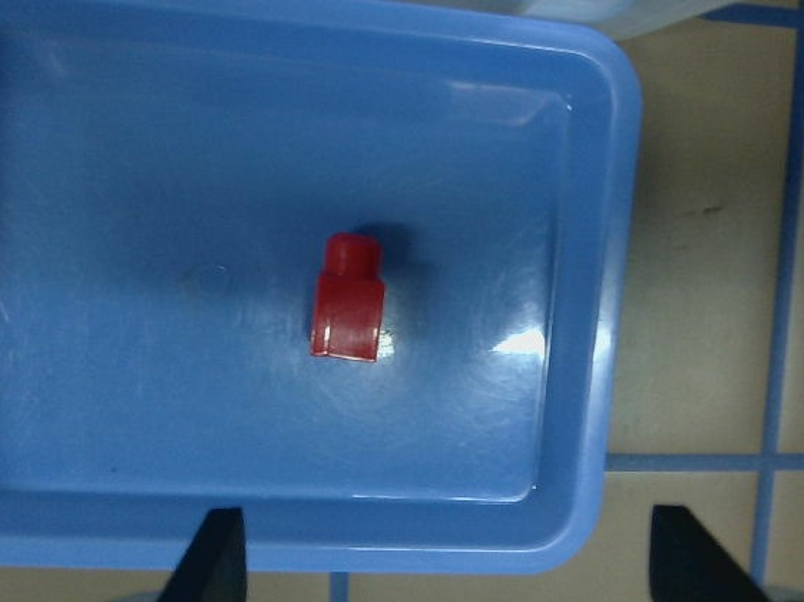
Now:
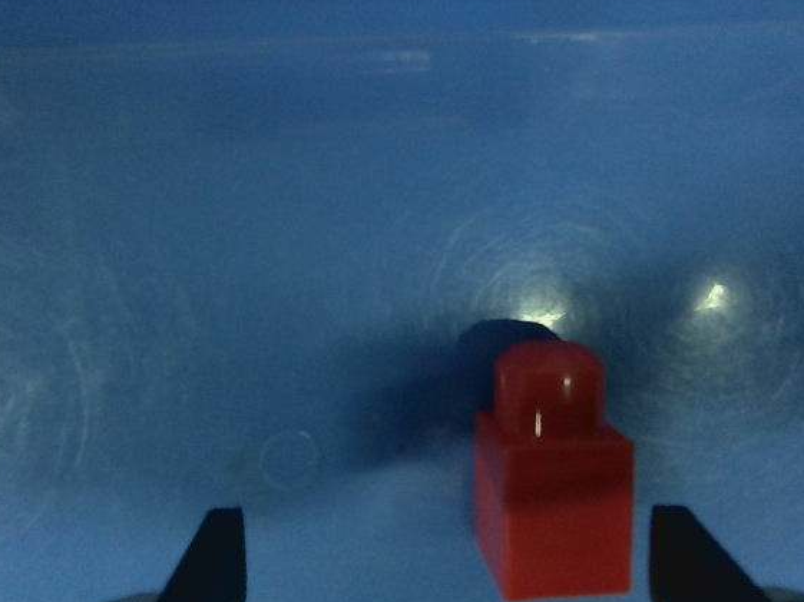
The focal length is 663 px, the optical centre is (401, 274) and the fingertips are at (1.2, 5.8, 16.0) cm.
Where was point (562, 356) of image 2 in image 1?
[364, 239]
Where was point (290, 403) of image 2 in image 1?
[216, 249]
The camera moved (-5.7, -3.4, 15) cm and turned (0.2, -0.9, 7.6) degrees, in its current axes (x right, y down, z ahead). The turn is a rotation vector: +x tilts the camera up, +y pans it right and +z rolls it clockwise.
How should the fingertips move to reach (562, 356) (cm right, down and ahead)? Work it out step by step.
In image 1: (364, 239)
Lens distortion: small
Corrected for the turn = (364, 239) rotated by (-0.2, 0.9, -7.6) degrees = (370, 246)
Parallax in x = 370 - 562 = -192 px
Pixels from centre = 370 - 401 = -31 px
Depth = (focal length × move right - pixels from centre × move ahead) / parallax = (663 × (-5.7) - (-31) × 15) / (-192) = (-3779.1 - (-465)) / (-192) = -3314.1 / (-192) = 17.3 cm
Right of the camera = (x - centre x) × depth / focal length = (562 - 401) × 17.3 / 663 = 4.2 cm
Down from the camera = (y - centre y) × depth / focal length = (356 - 274) × 17.3 / 663 = 2.1 cm
From the fingertips = (right, down, depth) - fingertips = (4.2, 2.1, 17.3) - (1.2, 5.8, 16.0) = (3.0, -3.7, 1.3) cm
Between the fingers? no
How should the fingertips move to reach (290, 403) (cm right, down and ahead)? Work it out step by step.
In image 1: (216, 249)
Lens distortion: small
Corrected for the turn = (216, 249) rotated by (-0.2, 0.9, -7.6) degrees = (226, 275)
Parallax in y = 275 - 403 = -128 px
Pixels from centre = 275 - 274 = 1 px
Depth = (focal length × move down - pixels from centre × move ahead) / parallax = (663 × (-3.4) - 1 × 15) / (-128) = (-2254.2 - 15) / (-128) = -2269.2 / (-128) = 17.7 cm
Right of the camera = (x - centre x) × depth / focal length = (290 - 401) × 17.7 / 663 = -3.0 cm
Down from the camera = (y - centre y) × depth / focal length = (403 - 274) × 17.7 / 663 = 3.4 cm
From the fingertips = (right, down, depth) - fingertips = (-3.0, 3.4, 17.7) - (1.2, 5.8, 16.0) = (-4.2, -2.4, 1.7) cm
Between the fingers? no
